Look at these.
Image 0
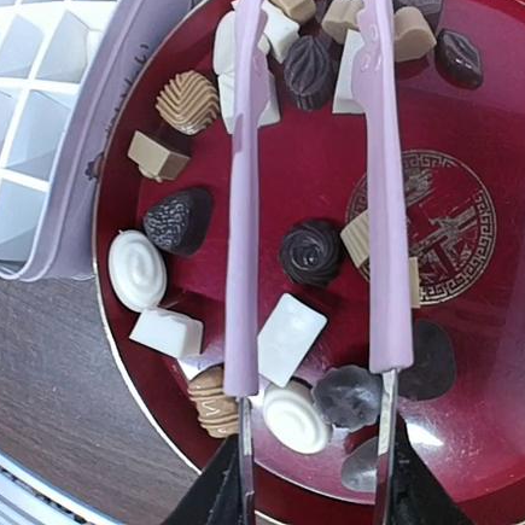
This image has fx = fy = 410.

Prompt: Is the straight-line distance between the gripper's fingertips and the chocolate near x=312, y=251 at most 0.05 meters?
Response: No

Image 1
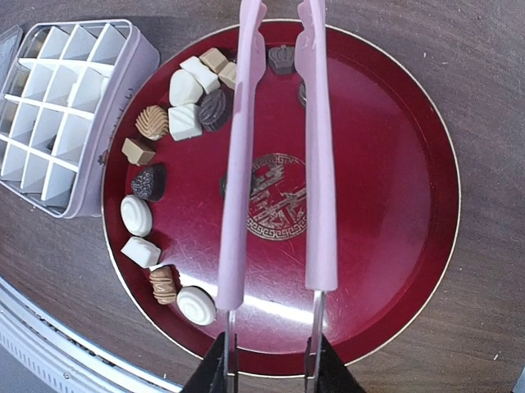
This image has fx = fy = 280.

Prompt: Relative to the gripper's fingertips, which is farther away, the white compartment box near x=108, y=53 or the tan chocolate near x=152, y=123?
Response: The white compartment box

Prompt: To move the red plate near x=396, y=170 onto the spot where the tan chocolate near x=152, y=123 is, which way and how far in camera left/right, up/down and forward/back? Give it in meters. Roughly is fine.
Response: Left by 0.21 meters; up by 0.04 meters; forward by 0.00 meters

